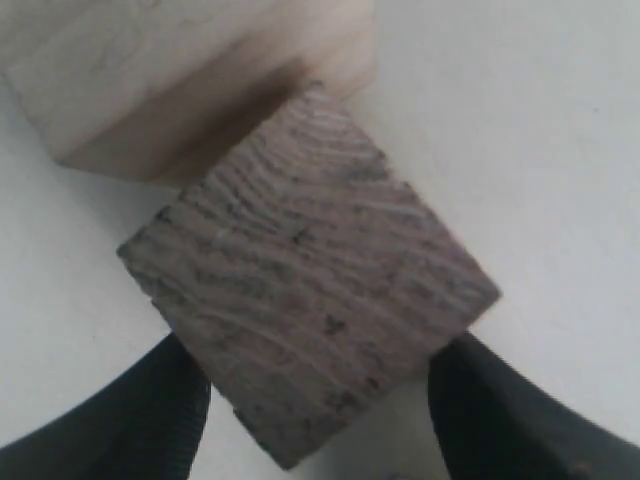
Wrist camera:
up/down move to align with the dark-grained cube seen at x=311, y=290 (tool frame): up: 3.1 cm
jaw tip to the paler cube seen at x=171, y=70 distance: 7.4 cm
left/right shift for the dark-grained cube seen at x=311, y=290: left: 0.1 cm
